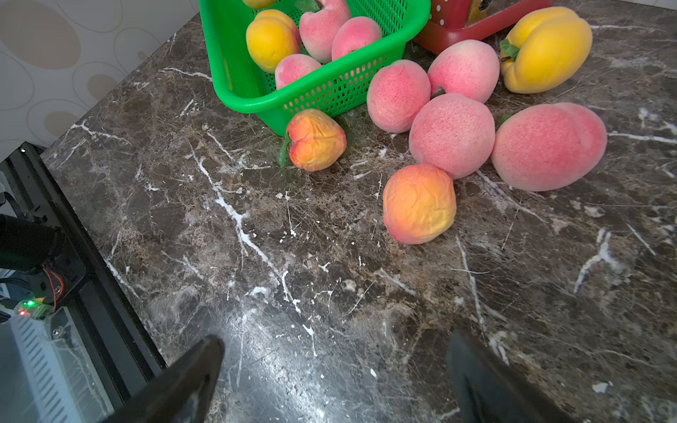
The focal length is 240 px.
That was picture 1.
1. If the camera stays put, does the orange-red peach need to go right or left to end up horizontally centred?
left
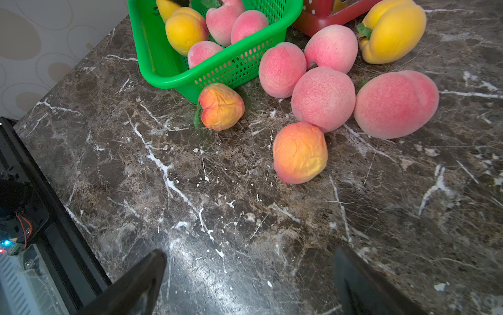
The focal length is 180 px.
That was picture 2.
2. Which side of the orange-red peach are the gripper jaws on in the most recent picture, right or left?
left
